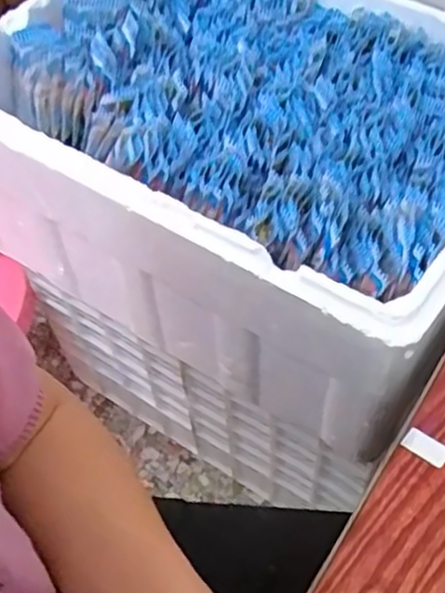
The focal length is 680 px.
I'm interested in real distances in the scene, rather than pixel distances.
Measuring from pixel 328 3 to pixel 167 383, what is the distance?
528 millimetres

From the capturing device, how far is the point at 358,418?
0.598 meters

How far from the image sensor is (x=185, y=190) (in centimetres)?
66.2

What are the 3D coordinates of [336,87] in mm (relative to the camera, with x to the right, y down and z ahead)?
(118, -211, 719)

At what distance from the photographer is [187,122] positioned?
2.312 ft

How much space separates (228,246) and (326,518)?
267mm

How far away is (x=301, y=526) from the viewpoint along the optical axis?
612 millimetres

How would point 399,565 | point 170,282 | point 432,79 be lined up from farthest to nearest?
point 432,79
point 170,282
point 399,565

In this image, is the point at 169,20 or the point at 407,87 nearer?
the point at 407,87

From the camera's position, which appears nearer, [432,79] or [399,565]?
[399,565]

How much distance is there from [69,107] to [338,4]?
0.325m

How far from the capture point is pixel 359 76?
0.741 m

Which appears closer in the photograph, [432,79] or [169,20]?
[432,79]

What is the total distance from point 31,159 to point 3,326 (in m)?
0.345

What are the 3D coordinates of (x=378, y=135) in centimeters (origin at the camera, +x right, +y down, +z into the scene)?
(15.1, -15.3, 67.2)

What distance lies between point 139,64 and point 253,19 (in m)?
0.148

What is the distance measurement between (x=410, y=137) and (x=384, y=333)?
0.824 feet

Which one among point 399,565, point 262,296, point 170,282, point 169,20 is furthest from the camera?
point 169,20

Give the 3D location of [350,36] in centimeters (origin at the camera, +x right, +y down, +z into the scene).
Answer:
(14.2, -28.1, 77.7)

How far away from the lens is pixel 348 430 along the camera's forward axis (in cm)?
62.3

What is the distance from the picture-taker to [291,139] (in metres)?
0.677

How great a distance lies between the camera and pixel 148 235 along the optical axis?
607 mm

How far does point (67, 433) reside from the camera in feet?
1.238
